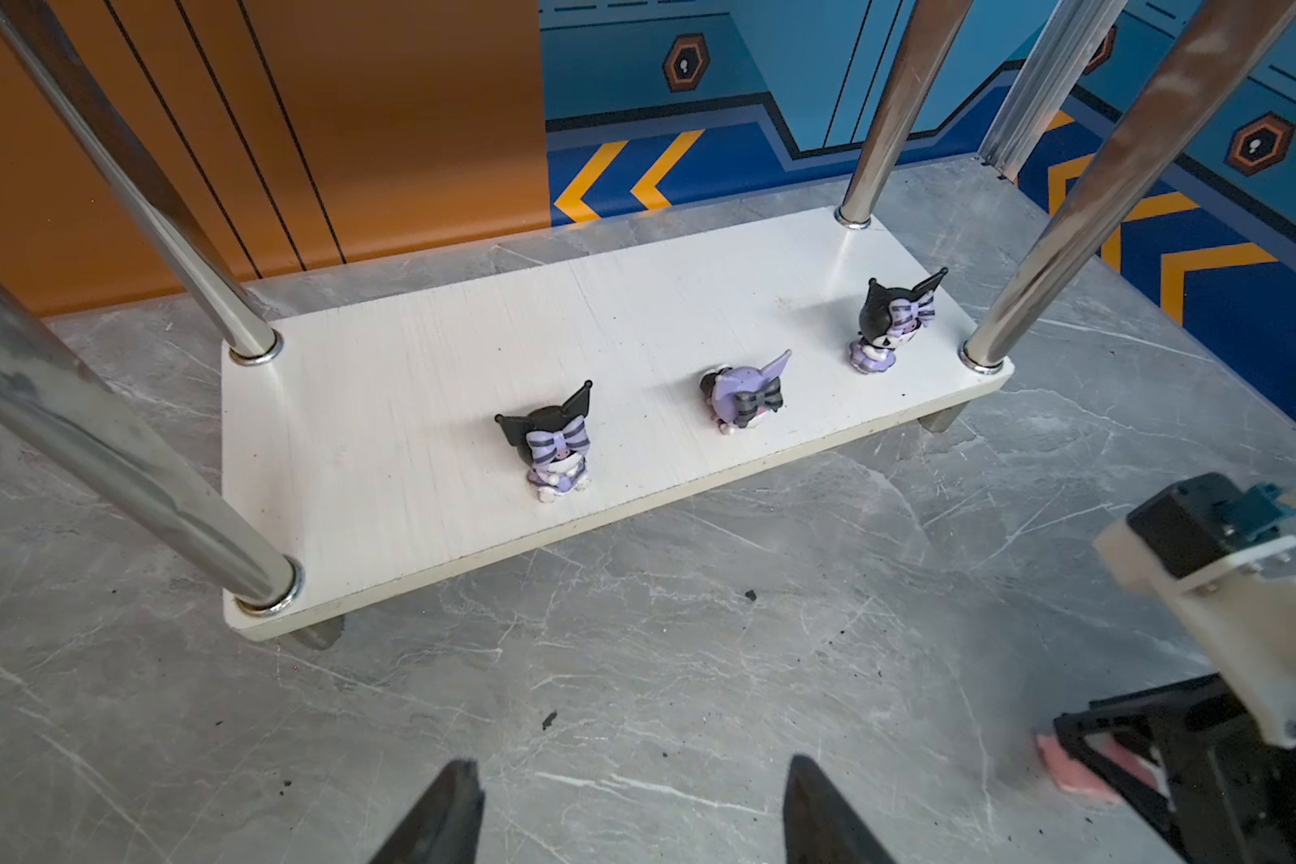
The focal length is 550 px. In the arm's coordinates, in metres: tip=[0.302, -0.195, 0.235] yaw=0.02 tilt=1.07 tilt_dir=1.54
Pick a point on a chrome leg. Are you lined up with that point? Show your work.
Chrome leg: pixel (36, 383)
Spot straight below the gripper: (588, 851)
Offset right in the picture ≈ -0.159 m
Offset up in the picture ≈ 0.094 m
Picture right, in the arm's axes = (cos(yaw), sin(yaw)) = (cos(0.02), sin(0.02)) = (1.000, 0.020)
Picture up, in the arm's axes = (-sin(yaw), cos(yaw)) = (-0.020, 1.000)
Move = offset right × picture right + offset up × picture up = -0.159 × (1.000, 0.020) + 0.094 × (-0.020, 1.000) = (-0.161, 0.091) m
Target = tip + move = (0.302, -0.195) + (-0.161, 0.091) = (0.141, -0.104) m
Length of the move = √((-0.161)² + 0.091²) = 0.185 m
Lined up (within 0.02 m)? 0.185 ≥ 0.02, so no
